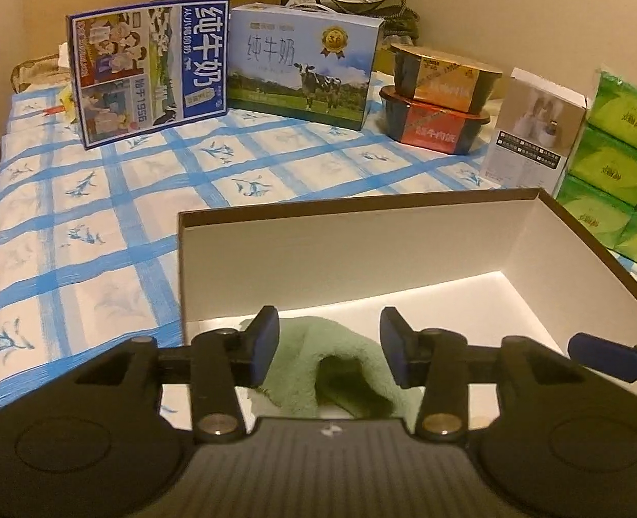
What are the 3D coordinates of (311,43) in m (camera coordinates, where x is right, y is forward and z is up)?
(-0.015, 0.589, 0.371)

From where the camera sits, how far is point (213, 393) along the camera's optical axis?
71mm

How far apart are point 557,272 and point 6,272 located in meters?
0.589

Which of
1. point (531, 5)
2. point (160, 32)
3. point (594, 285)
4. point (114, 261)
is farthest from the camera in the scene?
point (531, 5)

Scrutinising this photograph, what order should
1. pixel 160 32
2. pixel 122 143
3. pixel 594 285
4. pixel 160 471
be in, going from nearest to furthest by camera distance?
pixel 160 471 < pixel 594 285 < pixel 160 32 < pixel 122 143

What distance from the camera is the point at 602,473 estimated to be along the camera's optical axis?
0.128 feet

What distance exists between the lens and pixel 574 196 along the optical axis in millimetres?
481

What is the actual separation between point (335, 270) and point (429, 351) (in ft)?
0.746

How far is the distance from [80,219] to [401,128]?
539 millimetres

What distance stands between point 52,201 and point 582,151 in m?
0.749

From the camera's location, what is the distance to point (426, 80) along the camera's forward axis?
57.3 centimetres

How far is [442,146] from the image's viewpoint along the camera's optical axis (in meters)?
0.641

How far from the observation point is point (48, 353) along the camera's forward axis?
267mm

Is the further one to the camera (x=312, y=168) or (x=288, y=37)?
(x=288, y=37)

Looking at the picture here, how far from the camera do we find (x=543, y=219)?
0.343 metres

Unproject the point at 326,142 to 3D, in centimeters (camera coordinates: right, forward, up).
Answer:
(1.4, 62.3, 19.5)

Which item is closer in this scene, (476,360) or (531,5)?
(476,360)

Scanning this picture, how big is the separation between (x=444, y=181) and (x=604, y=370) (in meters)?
0.443

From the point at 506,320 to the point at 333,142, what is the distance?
1.345 ft

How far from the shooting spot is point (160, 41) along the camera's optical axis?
0.503 m

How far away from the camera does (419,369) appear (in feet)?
0.302

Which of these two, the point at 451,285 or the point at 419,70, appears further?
the point at 419,70

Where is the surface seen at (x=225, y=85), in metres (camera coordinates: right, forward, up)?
(-0.174, 0.635, 0.313)
